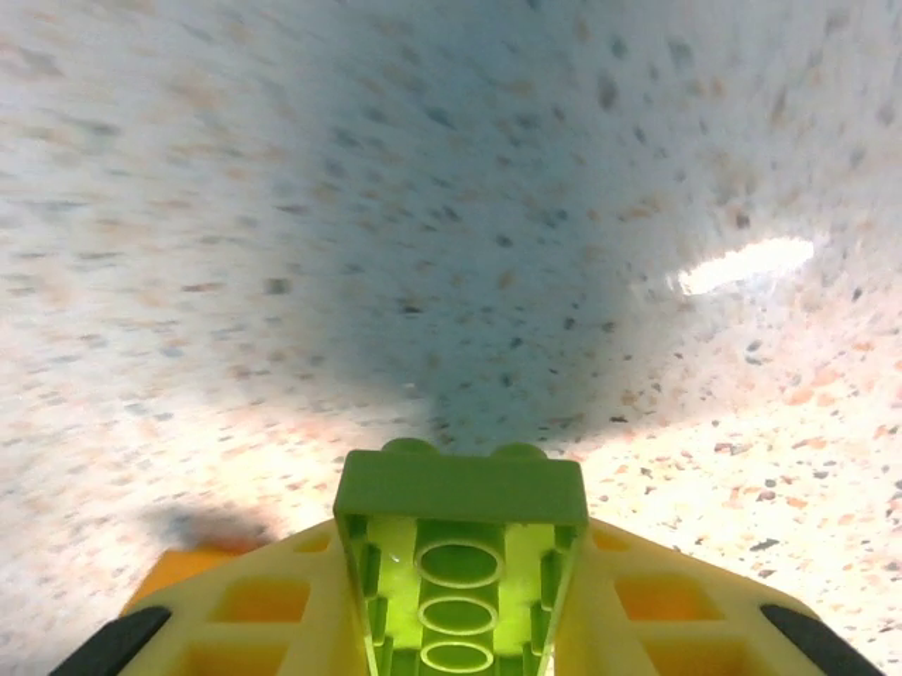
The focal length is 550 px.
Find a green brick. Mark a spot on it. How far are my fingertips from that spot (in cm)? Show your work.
Where the fingertips would meet: pixel (461, 548), depth ~ 9.3 cm
Green brick: pixel (461, 545), depth ~ 8.0 cm
Forward = object depth - fingertip depth = 8.0 - 9.3 = -1.3 cm
Right of the fingertips ~ 0.0 cm
Down from the fingertips ~ -0.5 cm
Distance = sqrt(forward**2 + right**2 + down**2) = sqrt((-1.3)**2 + 0.0**2 + (-0.5)**2) = 1.4 cm
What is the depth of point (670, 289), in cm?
8.8
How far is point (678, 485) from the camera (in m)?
0.109
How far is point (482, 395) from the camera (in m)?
0.105
